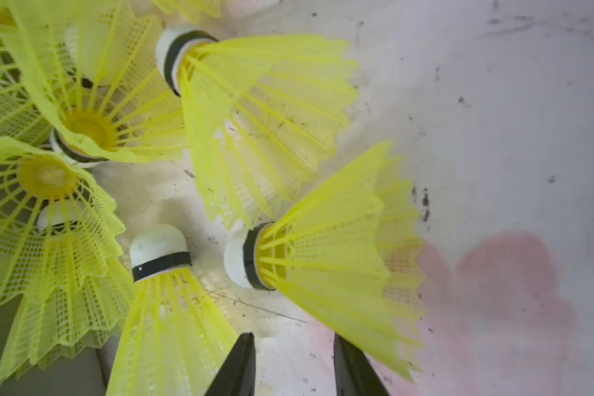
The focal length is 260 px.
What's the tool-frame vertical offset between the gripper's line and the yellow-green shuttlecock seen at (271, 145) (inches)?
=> up by 2.2 in
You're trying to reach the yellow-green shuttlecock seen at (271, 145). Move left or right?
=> left
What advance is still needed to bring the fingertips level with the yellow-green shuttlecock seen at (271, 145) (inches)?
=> about 2.1 in
